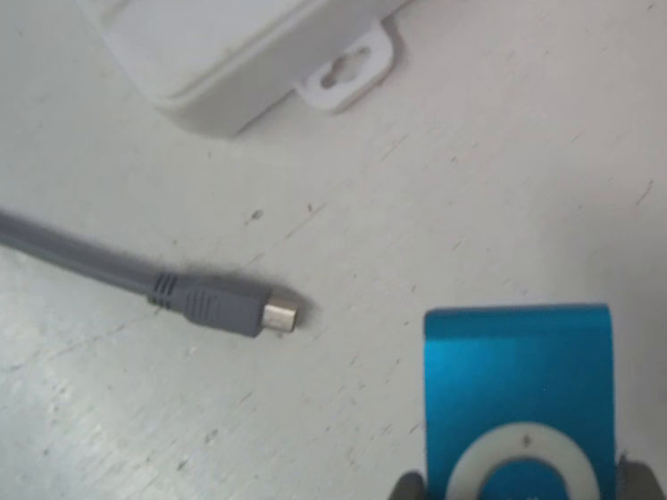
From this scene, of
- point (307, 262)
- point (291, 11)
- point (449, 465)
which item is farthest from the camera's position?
point (307, 262)

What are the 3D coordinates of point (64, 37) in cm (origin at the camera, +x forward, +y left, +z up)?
(18.2, 7.2, 5.6)

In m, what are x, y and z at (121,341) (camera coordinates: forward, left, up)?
(0.173, 0.050, -0.020)

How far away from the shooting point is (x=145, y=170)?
176mm

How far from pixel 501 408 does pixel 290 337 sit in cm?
8.2

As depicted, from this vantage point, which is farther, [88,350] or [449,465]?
[88,350]

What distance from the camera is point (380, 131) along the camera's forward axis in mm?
168

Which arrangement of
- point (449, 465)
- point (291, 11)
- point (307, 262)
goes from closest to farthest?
point (449, 465) < point (291, 11) < point (307, 262)

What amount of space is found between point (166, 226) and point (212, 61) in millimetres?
46

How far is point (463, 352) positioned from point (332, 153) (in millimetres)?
87

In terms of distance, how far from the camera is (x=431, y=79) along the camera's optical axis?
0.167 m

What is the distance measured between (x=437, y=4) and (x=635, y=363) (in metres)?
0.110

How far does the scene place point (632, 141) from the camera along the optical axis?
15.8 cm

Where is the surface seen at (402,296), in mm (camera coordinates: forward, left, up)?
(163, -20, -11)

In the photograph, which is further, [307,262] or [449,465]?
[307,262]

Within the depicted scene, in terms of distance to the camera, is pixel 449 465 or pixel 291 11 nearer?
pixel 449 465

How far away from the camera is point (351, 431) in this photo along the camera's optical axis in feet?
0.530

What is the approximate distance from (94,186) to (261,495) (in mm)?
86

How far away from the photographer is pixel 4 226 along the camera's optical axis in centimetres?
17.8

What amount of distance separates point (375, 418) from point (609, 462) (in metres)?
0.078

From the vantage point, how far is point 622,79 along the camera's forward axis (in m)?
0.160

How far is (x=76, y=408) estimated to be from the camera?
0.173 metres

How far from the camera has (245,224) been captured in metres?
0.171
